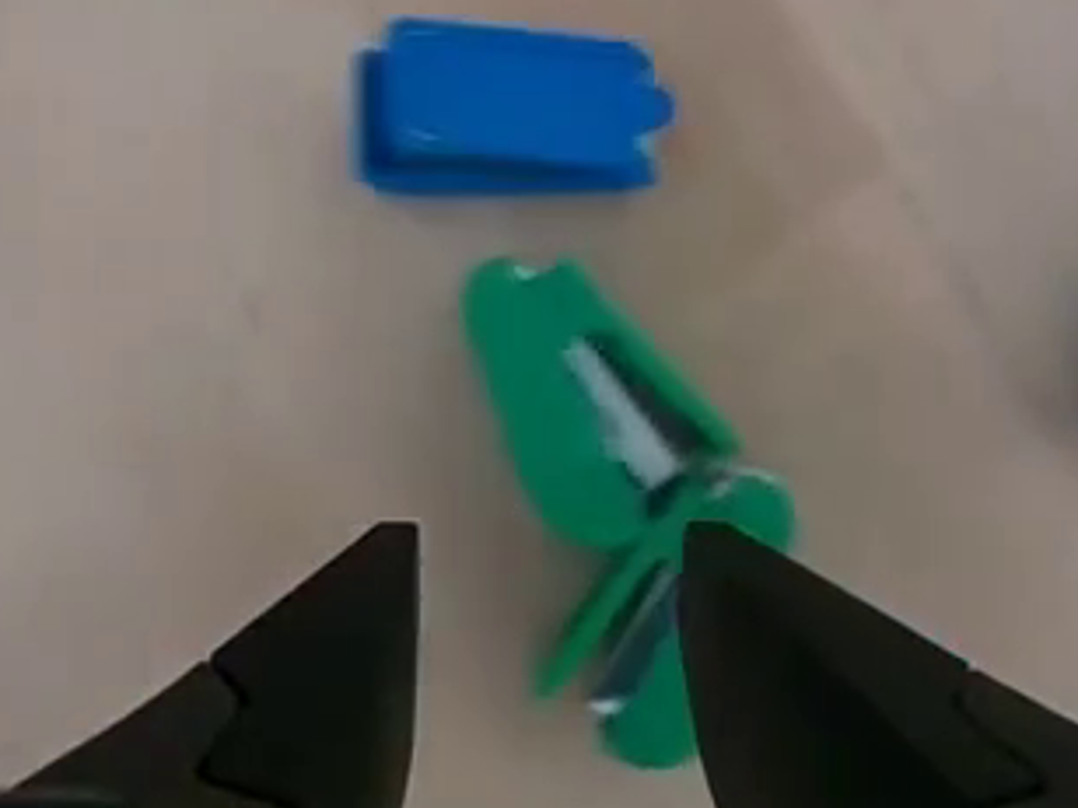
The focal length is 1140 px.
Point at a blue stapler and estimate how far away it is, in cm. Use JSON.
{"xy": [495, 106], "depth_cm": 13.8}
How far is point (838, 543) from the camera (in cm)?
15.6
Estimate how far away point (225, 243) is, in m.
0.162
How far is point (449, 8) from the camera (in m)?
0.161
